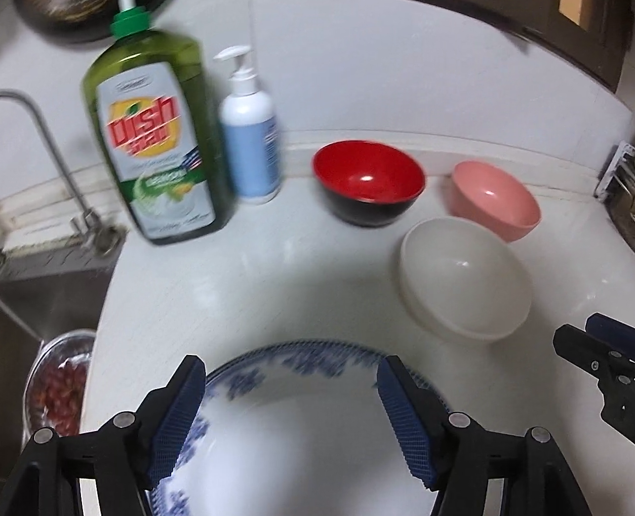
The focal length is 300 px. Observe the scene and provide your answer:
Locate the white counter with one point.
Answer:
(246, 282)

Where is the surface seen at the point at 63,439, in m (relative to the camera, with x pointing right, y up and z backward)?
(-0.073, -0.051, -0.052)

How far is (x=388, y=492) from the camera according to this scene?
0.504 ft

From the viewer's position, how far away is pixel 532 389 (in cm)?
20.2

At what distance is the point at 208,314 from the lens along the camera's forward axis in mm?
242

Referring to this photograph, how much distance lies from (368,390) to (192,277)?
0.19 meters

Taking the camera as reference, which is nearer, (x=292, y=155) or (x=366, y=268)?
(x=366, y=268)

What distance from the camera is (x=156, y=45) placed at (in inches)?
6.30

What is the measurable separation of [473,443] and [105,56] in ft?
1.00

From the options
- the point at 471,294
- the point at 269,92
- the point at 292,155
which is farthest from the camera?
the point at 292,155

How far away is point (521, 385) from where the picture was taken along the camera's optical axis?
20.5 centimetres

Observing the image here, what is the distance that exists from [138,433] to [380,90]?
1.215ft

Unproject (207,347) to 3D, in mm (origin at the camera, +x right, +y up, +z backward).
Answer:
(-87, -71, -222)

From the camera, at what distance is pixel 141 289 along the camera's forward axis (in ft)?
0.84

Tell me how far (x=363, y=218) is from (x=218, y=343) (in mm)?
171

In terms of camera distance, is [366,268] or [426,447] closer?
[426,447]

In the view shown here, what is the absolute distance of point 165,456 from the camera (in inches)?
2.47

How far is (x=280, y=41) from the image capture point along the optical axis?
0.26 m
